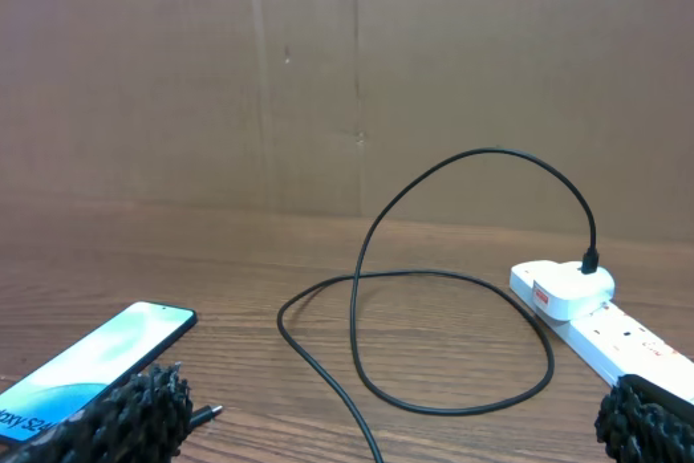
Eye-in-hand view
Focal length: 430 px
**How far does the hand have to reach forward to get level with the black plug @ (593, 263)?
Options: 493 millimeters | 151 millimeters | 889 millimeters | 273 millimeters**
273 millimeters

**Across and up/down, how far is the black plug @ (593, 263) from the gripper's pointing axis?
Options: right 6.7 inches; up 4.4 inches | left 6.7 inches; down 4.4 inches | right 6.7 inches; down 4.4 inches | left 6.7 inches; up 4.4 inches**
right 6.7 inches; down 4.4 inches

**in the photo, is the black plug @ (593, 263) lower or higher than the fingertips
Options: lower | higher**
higher

